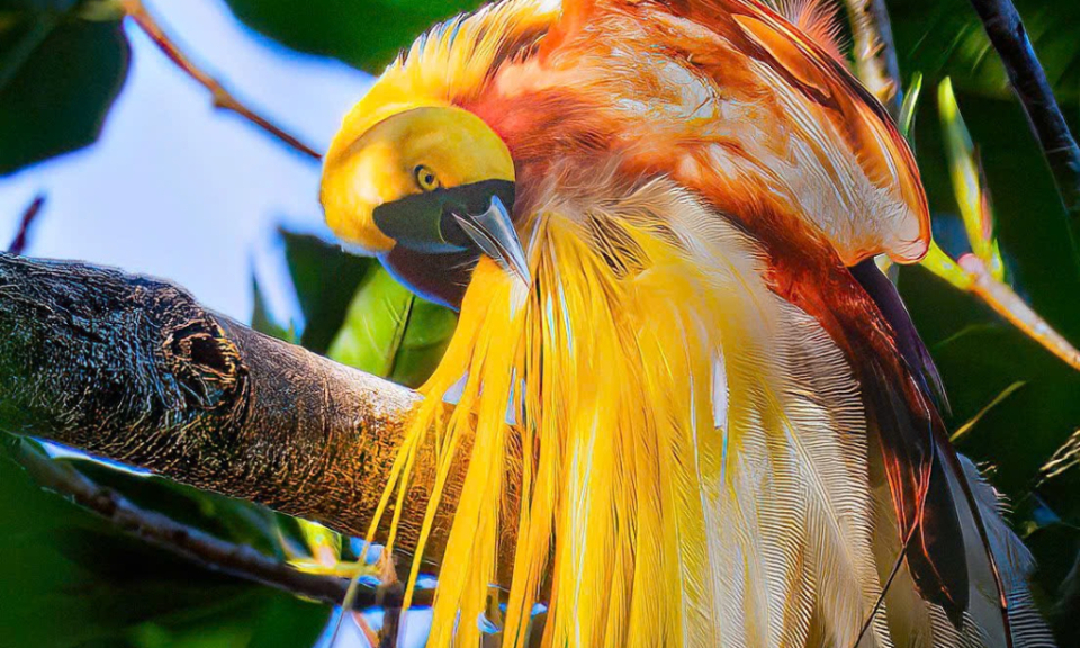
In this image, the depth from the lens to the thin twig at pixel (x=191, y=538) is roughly 13 inches.
